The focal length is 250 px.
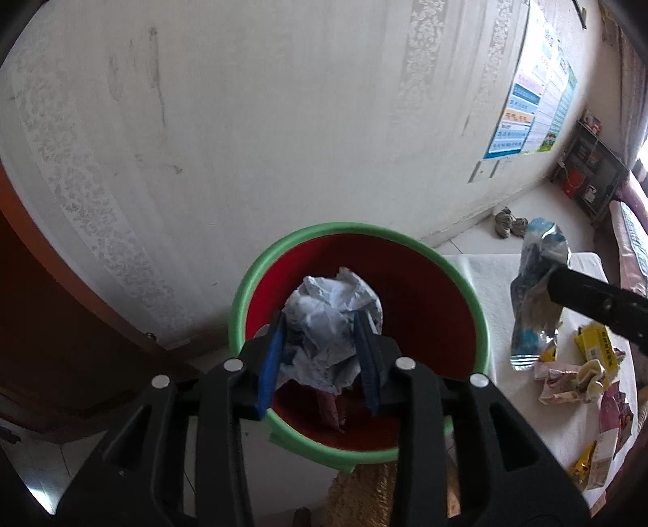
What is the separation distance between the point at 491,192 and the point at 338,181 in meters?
0.829

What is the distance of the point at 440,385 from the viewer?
7.0 cm

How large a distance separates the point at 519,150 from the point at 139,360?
1.350 meters

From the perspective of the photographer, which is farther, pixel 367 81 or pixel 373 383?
pixel 367 81

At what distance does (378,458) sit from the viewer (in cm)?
13.9

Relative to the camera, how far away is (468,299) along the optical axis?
0.734ft

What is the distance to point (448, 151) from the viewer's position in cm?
51.1

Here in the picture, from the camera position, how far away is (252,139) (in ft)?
0.945

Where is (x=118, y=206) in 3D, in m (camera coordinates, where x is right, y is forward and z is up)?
(-0.268, 0.243, 0.065)

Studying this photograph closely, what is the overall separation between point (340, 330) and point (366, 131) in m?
0.351

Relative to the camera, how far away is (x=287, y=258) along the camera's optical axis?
26.1cm

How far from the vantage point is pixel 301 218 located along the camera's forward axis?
0.447 meters

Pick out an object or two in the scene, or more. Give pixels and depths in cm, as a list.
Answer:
- crumpled paper ball (332, 324): 10.9 cm
- red bin (442, 320): 26.2 cm

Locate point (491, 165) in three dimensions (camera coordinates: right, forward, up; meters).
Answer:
(0.590, 0.686, 0.314)

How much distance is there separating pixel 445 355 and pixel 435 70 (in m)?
0.443

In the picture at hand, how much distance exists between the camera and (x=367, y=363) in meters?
0.084

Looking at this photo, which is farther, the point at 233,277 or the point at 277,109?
the point at 233,277

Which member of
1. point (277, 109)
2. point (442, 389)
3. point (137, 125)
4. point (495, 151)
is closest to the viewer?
point (442, 389)
